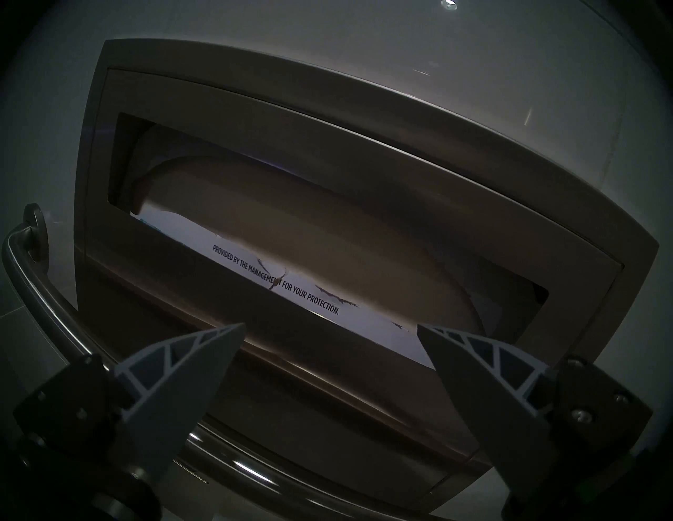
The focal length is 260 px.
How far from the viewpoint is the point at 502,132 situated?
0.390ft

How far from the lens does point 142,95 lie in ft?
0.517

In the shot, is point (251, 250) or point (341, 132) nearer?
point (341, 132)

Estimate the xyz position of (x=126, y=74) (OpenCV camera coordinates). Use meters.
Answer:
(-0.160, -0.144, 0.156)

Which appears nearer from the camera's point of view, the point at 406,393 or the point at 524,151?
the point at 524,151

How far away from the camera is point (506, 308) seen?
15.4 centimetres

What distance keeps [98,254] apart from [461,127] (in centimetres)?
31.3

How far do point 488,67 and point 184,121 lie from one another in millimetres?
184

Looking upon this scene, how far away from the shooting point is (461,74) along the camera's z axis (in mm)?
116

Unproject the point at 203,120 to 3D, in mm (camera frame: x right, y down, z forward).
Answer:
(-83, -88, 152)

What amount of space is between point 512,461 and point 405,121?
0.143 meters

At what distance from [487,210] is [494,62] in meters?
0.079

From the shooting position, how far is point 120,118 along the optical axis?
17.1 cm

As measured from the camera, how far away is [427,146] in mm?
125

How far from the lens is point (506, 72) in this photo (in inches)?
4.31

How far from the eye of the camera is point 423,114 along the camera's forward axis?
0.121 m

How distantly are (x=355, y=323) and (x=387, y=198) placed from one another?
3.38 inches

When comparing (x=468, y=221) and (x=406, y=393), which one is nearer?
(x=468, y=221)

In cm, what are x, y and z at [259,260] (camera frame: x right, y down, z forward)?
(-5.3, 0.2, 18.5)

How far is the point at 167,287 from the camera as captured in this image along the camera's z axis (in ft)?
0.669

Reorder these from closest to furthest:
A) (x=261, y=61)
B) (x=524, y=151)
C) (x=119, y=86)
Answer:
(x=524, y=151) < (x=261, y=61) < (x=119, y=86)

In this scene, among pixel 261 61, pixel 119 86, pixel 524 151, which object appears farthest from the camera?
pixel 119 86

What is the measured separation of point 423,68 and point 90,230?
303 mm
